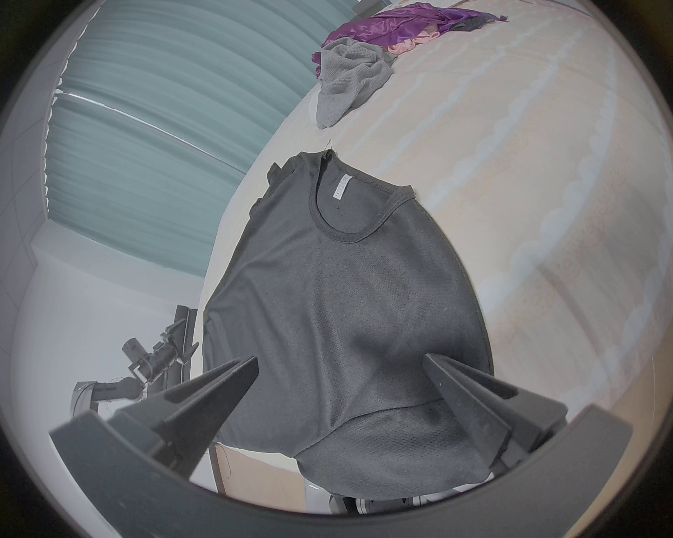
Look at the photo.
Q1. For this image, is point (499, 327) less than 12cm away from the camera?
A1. Yes

